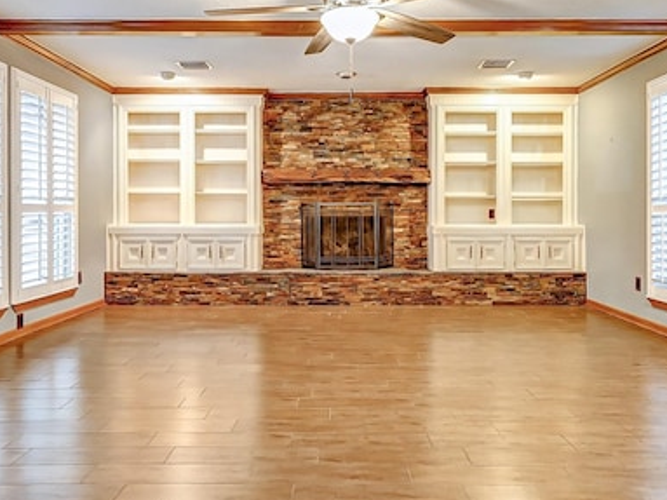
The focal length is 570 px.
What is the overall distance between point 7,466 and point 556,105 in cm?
633

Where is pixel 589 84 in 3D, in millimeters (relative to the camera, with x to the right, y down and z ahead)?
(2824, -1837, 6283)

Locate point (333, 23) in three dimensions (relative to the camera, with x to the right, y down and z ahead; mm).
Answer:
(-2, -1267, 3110)

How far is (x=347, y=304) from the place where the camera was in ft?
21.5

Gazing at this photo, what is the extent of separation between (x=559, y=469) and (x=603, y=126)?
4.66 m

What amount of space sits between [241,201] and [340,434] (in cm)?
464

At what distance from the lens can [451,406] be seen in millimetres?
3129

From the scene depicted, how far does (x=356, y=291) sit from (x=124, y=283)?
2.65 meters

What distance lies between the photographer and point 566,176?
675 cm

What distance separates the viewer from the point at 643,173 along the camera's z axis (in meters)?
5.20

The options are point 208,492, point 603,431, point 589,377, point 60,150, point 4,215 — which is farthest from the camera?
point 60,150

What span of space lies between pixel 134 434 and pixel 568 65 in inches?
198

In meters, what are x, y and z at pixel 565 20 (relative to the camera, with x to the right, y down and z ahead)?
(1.73, -1.73, 4.23)

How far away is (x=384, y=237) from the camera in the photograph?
6830mm

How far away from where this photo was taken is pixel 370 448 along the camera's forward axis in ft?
8.44

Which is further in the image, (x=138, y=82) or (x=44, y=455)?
(x=138, y=82)

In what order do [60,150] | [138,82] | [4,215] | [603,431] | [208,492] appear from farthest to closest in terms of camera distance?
1. [138,82]
2. [60,150]
3. [4,215]
4. [603,431]
5. [208,492]

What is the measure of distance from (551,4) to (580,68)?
201 cm

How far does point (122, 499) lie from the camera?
2098 millimetres

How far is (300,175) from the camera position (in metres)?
6.71

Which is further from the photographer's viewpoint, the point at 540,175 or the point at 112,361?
the point at 540,175

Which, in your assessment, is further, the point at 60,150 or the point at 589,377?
the point at 60,150

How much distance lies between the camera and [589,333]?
16.6ft
